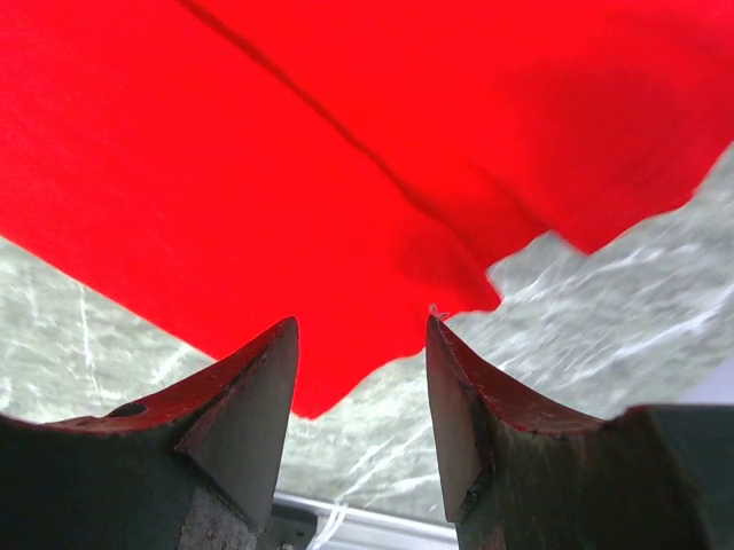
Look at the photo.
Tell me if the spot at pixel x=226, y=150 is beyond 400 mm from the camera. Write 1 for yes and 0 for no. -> 0
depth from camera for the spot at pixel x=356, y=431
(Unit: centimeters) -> 26 cm
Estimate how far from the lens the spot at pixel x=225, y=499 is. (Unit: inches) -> 3 in
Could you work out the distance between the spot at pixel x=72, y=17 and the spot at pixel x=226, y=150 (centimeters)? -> 6 cm
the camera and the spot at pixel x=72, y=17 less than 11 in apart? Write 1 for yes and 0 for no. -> 1
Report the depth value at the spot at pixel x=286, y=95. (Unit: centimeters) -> 16 cm
